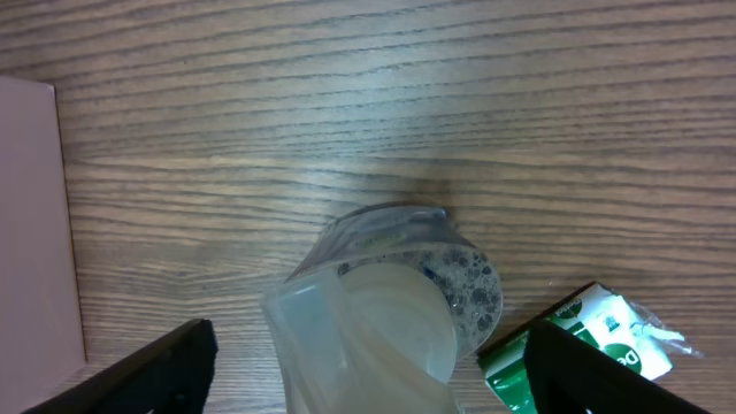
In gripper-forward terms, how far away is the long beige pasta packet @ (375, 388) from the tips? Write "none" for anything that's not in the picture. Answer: none
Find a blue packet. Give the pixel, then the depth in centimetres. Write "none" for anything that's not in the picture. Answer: none
